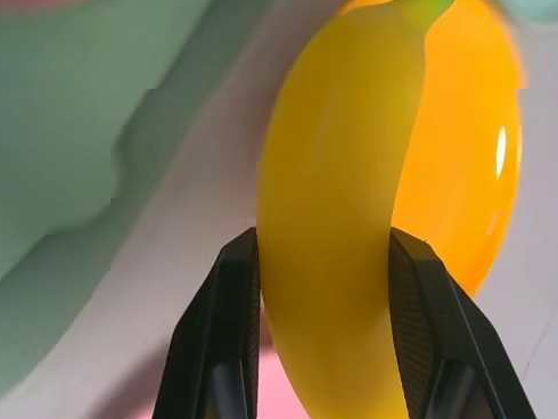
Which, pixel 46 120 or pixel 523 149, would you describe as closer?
pixel 46 120

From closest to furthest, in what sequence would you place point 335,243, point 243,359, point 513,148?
point 243,359 → point 335,243 → point 513,148

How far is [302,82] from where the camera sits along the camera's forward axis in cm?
11.0

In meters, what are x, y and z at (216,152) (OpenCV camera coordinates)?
(-0.026, -0.024, 0.187)

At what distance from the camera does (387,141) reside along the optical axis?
109mm

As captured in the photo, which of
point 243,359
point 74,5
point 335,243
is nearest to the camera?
point 243,359

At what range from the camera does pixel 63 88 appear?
15.4 cm

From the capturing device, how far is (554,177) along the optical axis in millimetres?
313

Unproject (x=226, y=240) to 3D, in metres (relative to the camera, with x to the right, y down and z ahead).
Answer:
(-0.023, 0.014, 0.196)

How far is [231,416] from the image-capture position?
0.268 ft

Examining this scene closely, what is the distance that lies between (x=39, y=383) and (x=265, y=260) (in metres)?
0.114

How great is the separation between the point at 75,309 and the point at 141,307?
2.5cm

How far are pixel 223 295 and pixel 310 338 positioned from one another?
0.033 meters

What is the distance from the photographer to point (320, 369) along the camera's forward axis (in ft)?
0.382

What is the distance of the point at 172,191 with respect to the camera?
0.180 meters

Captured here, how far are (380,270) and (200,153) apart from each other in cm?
9.8

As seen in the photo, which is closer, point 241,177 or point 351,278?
point 351,278

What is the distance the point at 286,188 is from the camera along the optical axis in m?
0.110

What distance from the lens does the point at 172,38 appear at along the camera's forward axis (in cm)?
16.9

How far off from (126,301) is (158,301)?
0.013m

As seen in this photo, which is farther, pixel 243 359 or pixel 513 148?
pixel 513 148

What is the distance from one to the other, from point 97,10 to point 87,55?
1.5 cm

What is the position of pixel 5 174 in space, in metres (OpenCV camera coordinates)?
(-0.091, -0.012, 0.150)
